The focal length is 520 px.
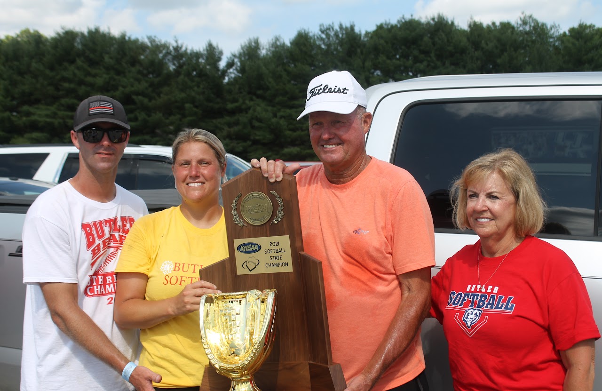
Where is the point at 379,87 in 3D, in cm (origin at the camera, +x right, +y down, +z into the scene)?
(39, -54, 262)

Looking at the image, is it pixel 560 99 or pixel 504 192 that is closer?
pixel 504 192

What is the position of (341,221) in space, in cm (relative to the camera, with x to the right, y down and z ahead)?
(15, 10, 200)

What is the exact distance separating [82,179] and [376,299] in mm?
1353

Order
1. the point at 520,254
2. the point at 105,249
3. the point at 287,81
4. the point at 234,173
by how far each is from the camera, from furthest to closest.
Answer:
the point at 287,81 → the point at 234,173 → the point at 105,249 → the point at 520,254

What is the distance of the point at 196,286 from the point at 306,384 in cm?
55

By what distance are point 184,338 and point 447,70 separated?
27.8 metres

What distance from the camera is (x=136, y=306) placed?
206cm

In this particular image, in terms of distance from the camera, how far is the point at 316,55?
2983cm

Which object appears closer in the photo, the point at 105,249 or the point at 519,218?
the point at 519,218

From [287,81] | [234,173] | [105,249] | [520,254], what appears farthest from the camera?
[287,81]

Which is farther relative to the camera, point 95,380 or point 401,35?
point 401,35

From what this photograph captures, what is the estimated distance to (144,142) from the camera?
82.1 ft

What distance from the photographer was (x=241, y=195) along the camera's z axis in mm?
2078

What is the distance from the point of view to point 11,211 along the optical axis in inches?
117

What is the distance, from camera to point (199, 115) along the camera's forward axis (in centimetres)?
2650

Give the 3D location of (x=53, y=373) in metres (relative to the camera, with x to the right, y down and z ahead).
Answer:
(-1.02, 0.74, 2.16)

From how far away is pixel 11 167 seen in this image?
7.21 m

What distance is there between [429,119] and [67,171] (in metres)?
5.67

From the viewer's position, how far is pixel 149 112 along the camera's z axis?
26203mm

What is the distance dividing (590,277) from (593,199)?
1.12 ft

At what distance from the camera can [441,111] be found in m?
2.44

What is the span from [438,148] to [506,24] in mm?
31641
